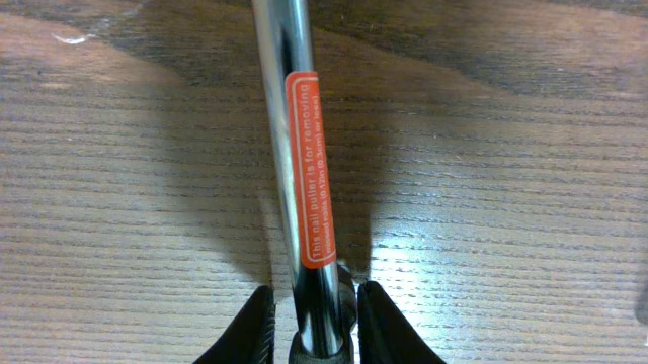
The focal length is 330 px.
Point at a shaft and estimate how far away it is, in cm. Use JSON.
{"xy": [281, 24], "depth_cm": 6.2}
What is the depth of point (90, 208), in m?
0.093
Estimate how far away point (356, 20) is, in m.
0.076
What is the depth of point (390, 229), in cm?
9.6
